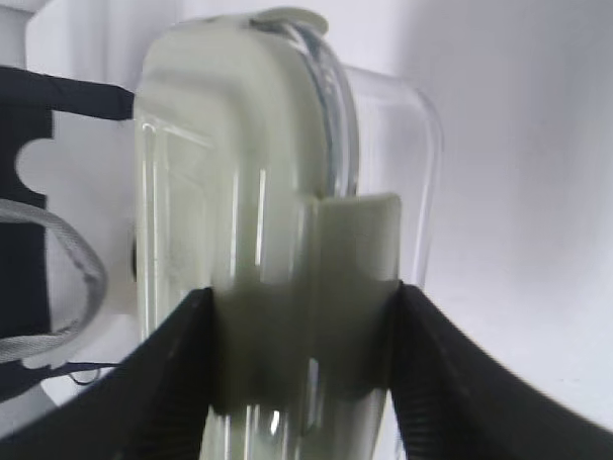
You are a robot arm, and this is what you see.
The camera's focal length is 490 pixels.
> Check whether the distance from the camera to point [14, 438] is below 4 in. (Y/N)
Y.
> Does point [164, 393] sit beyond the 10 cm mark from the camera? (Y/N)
N.
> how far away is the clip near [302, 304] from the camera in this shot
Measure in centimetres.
9.6
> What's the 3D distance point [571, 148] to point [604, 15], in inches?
2.0
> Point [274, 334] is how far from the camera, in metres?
0.099
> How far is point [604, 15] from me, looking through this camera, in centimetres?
19.0
